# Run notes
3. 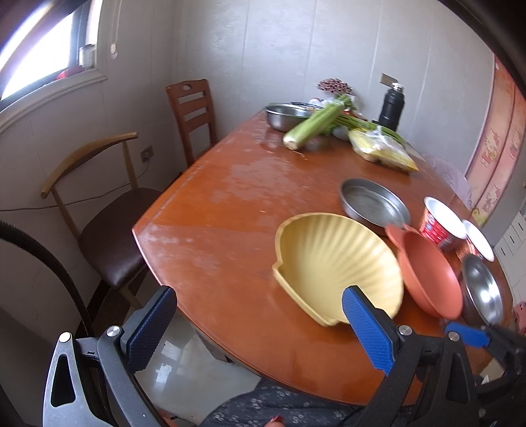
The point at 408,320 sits 0.168 metres from the camera.
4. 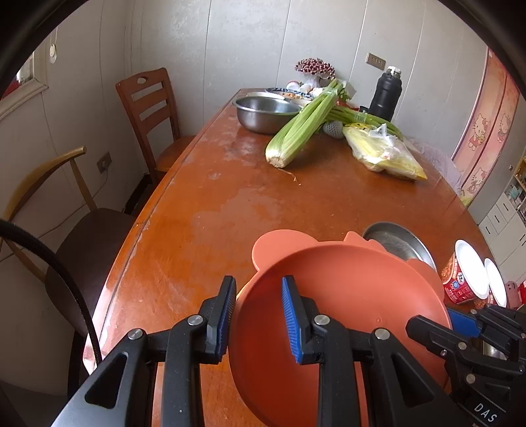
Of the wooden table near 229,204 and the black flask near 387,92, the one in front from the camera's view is the wooden table.
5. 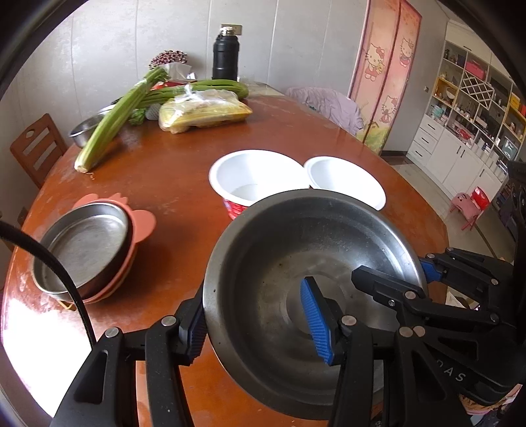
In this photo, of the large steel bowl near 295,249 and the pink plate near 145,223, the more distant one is the pink plate.
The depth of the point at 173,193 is 0.261 metres.
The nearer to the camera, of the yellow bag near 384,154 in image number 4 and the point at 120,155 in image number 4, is the yellow bag near 384,154 in image number 4.
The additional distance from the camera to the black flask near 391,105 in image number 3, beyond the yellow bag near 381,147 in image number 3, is 0.169 metres.
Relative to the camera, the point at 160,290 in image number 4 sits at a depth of 0.175 metres.
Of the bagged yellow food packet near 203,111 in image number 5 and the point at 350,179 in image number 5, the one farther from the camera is the bagged yellow food packet near 203,111 in image number 5.
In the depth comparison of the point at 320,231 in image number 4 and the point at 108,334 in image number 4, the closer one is the point at 108,334 in image number 4.
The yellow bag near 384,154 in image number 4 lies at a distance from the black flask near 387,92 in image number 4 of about 0.435 metres.
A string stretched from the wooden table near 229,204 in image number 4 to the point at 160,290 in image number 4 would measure 0.142 metres.
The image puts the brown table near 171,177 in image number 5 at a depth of 0.285 metres.
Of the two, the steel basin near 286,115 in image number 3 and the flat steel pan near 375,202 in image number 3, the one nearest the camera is the flat steel pan.
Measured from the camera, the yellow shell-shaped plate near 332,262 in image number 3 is 0.218 metres away.
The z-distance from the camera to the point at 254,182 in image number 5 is 0.271 metres.
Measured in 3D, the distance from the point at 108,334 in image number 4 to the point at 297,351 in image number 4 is 0.182 metres.
